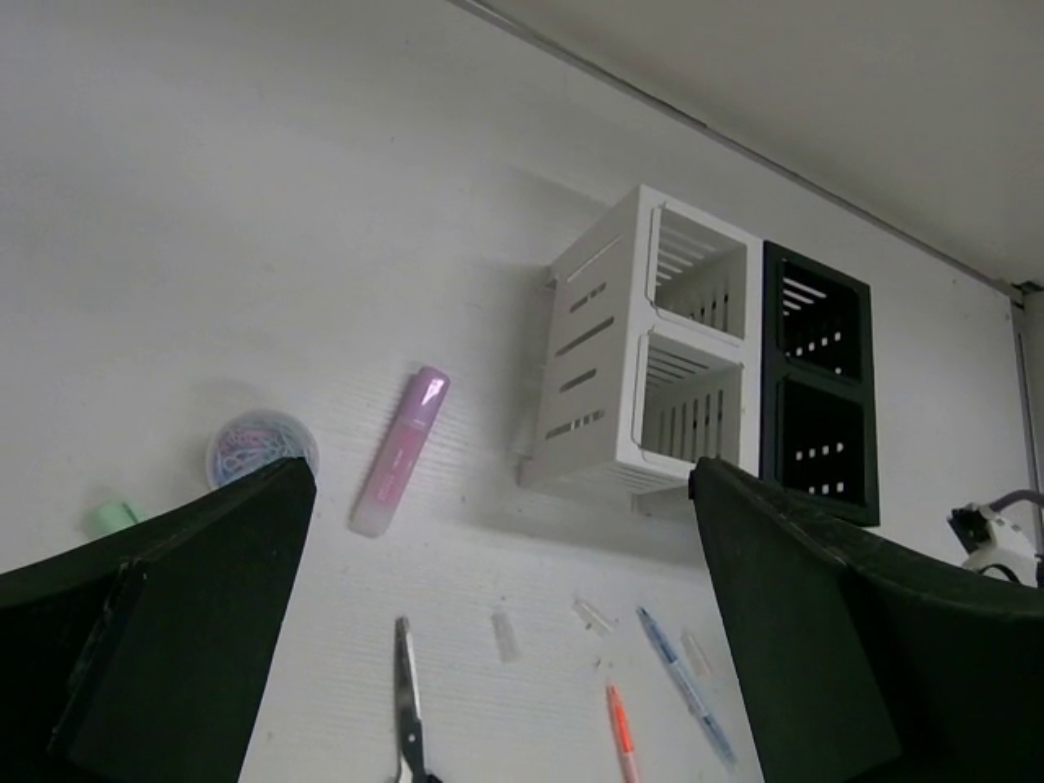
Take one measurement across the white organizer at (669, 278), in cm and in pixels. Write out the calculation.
Physical size ≈ 14.7 cm
Edge pixels: (551, 333), (759, 364)
Size in pixels = √((759 − 551)² + (364 − 333)²) = 210 px
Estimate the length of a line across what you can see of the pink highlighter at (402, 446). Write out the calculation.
Physical size ≈ 11.9 cm
Edge pixels: (364, 534), (436, 371)
Size in pixels = √((436 − 364)² + (534 − 371)²) = 178 px
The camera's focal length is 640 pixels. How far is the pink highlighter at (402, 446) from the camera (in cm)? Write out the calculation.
Depth = focal length × physical size / size in pixels = 640 × 11.9 / 178 = 42.8 cm
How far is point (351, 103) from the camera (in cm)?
49.0
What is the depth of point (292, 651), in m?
0.38
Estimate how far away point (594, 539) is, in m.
0.48
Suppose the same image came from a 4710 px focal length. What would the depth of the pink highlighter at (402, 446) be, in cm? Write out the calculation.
Depth = focal length × physical size / size in pixels = 4710 × 11.9 / 178 = 314.9 cm
